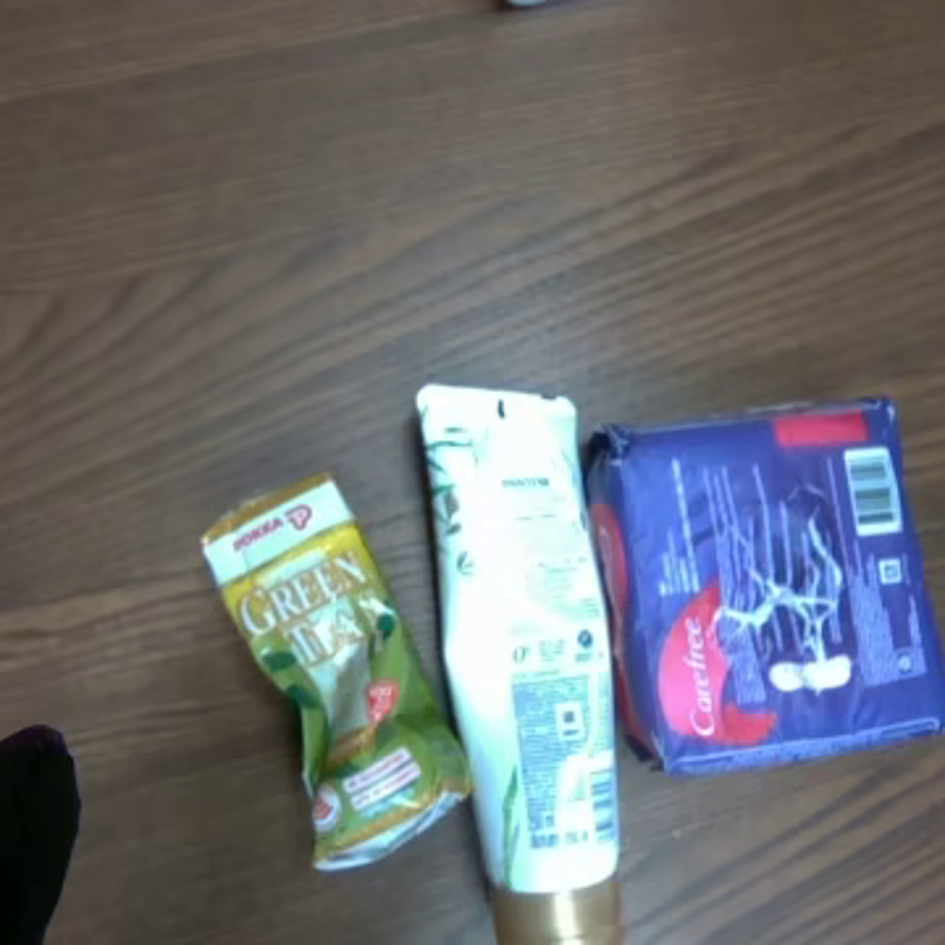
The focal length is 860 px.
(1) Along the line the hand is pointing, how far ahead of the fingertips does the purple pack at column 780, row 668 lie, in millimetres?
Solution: 174 mm.
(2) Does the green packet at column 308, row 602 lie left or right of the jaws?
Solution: I'd say left.
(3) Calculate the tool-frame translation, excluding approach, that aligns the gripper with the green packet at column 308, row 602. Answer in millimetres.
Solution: The gripper should go 69 mm left and 100 mm down.
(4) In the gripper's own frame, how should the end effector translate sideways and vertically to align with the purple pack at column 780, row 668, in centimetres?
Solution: The alignment correction needed for the purple pack at column 780, row 668 in the gripper's frame is 9.9 cm right and 12.5 cm down.
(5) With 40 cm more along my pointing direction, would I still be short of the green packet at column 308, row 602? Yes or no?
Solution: No
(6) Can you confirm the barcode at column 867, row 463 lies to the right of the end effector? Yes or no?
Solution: Yes
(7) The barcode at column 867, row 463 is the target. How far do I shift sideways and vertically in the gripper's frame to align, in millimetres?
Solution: In gripper coordinates, pointing the fingers straight at the barcode at column 867, row 463 calls for a shift of 136 mm right and 65 mm down.
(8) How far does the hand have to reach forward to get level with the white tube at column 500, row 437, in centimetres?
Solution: The white tube at column 500, row 437: 23.4 cm.
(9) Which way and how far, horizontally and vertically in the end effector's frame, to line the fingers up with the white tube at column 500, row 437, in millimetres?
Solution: In the gripper frame, pointing the fingers straight at the white tube at column 500, row 437 calls for a shift of 3 mm left and 61 mm down.
